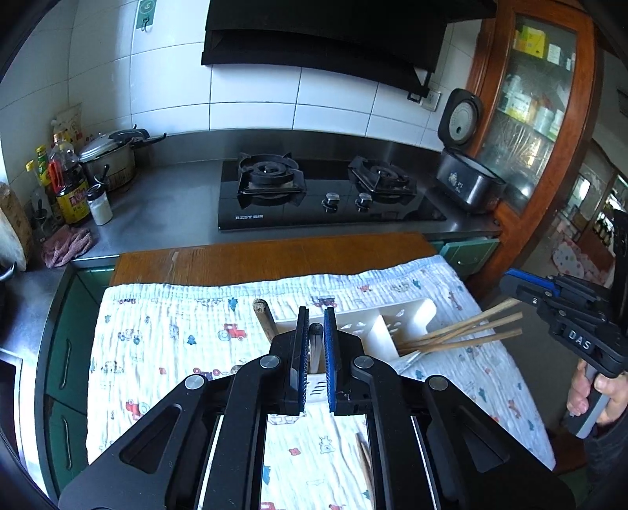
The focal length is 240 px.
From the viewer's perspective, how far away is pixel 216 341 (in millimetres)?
333

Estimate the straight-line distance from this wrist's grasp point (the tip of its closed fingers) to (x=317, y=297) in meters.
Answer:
0.299

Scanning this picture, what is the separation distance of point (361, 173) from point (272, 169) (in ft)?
1.095

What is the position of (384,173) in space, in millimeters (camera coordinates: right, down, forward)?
(252, -297, 841)

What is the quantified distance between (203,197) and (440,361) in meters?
0.707

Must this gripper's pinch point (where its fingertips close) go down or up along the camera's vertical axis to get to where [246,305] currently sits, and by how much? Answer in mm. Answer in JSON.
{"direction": "down", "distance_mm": 52}

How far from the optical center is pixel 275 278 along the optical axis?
44.9 cm

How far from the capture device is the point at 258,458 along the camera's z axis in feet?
0.136

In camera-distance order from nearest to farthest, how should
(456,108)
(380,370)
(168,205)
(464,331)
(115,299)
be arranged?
(380,370)
(464,331)
(115,299)
(168,205)
(456,108)

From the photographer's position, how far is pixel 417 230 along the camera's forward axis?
2.261 feet

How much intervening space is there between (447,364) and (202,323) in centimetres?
42.5

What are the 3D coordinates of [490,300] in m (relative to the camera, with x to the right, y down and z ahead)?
(0.994, 0.270, 1.105)

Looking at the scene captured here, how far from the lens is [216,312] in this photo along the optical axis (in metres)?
0.370

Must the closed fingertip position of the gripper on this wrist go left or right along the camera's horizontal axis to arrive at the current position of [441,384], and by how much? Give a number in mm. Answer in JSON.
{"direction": "right", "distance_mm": 40}

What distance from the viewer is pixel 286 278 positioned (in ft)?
1.465

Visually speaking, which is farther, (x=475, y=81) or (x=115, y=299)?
(x=475, y=81)

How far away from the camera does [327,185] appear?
2.604ft

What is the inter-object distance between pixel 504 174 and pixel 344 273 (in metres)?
1.082

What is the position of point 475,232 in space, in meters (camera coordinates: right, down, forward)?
(0.615, -0.083, 0.789)

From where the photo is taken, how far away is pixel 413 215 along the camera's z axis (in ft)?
2.473

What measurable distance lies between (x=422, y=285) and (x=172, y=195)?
2.360 feet

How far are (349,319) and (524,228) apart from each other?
3.344 ft

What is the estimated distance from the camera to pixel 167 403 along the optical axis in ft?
0.166

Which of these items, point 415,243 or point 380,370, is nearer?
point 380,370

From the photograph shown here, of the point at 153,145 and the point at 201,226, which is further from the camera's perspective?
the point at 153,145

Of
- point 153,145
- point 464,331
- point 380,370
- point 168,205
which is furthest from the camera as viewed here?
point 153,145

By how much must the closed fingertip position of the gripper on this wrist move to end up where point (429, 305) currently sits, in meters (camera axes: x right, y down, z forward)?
(0.139, 0.029, 0.140)
